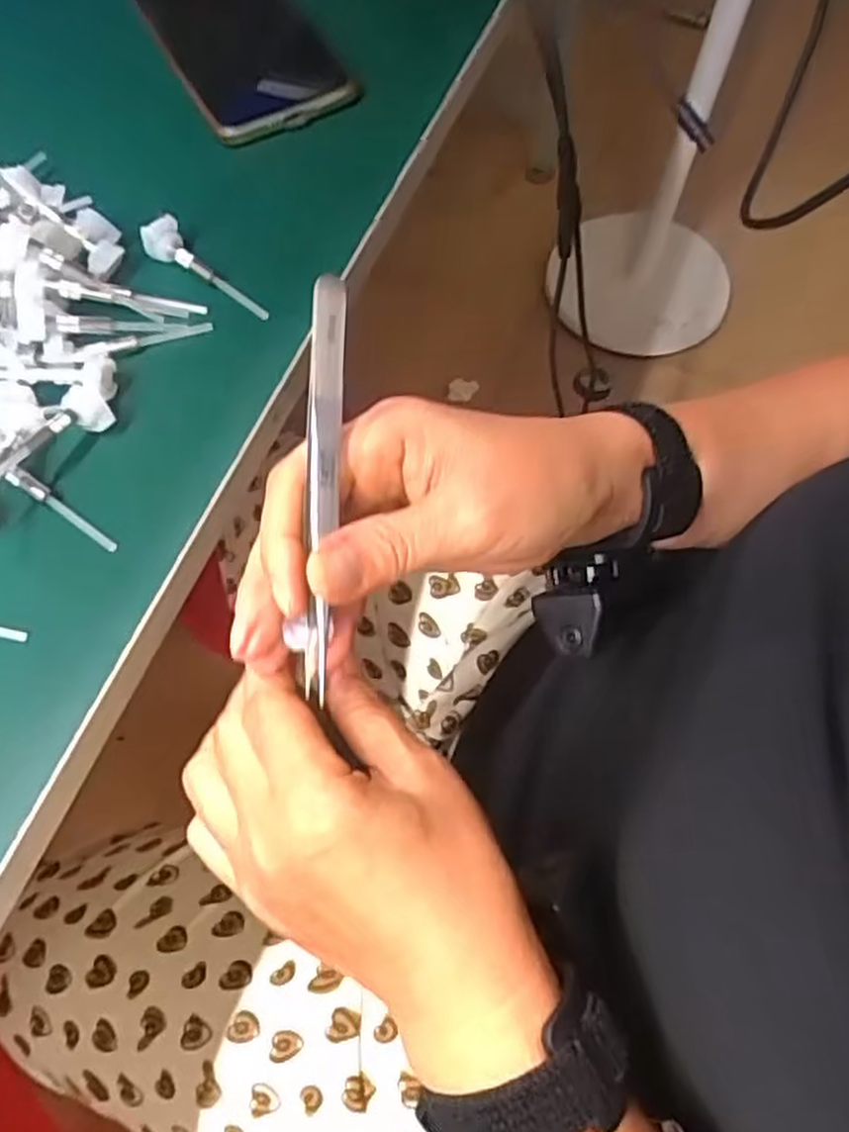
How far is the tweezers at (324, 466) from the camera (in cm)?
24.5
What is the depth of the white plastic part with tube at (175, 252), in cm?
34.5
